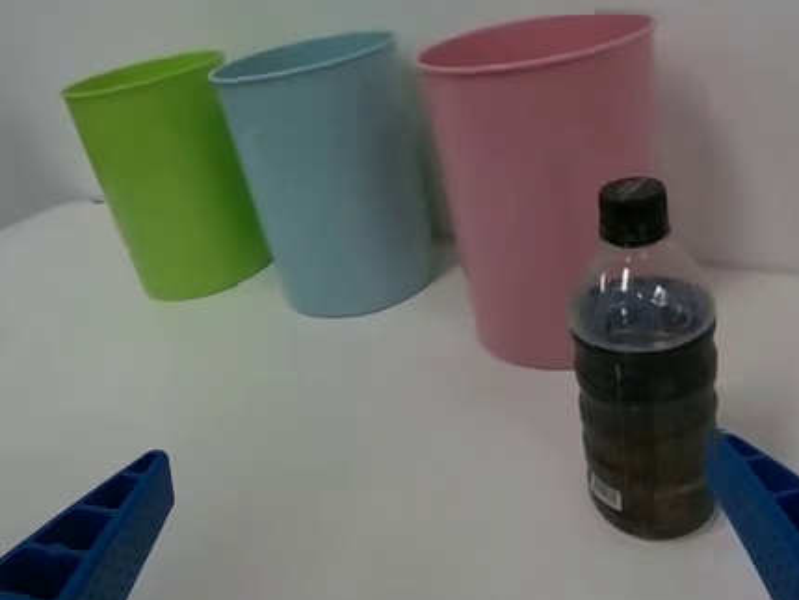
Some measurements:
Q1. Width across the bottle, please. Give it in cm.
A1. roughly 6.5 centimetres

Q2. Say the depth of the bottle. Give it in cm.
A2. roughly 33.3 centimetres

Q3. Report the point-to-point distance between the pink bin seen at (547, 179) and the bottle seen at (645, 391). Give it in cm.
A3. roughly 17.3 centimetres

